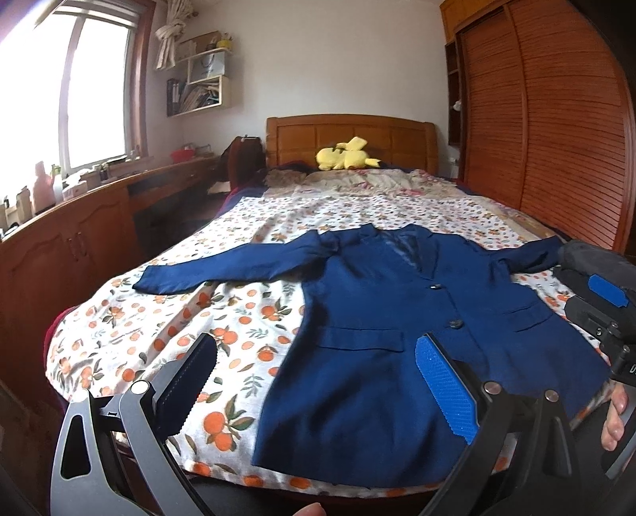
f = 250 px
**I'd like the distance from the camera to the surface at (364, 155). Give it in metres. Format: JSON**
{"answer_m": 1.70}

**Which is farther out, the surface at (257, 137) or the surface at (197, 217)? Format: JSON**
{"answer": "surface at (257, 137)"}

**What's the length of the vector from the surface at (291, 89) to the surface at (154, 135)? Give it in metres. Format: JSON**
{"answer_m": 1.24}

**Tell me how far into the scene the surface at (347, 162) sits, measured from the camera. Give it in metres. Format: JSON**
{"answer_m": 1.71}

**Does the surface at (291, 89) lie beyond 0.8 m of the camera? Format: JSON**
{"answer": true}

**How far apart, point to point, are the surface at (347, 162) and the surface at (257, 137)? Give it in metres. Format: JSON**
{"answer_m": 0.68}

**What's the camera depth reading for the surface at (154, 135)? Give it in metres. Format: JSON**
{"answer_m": 1.48}

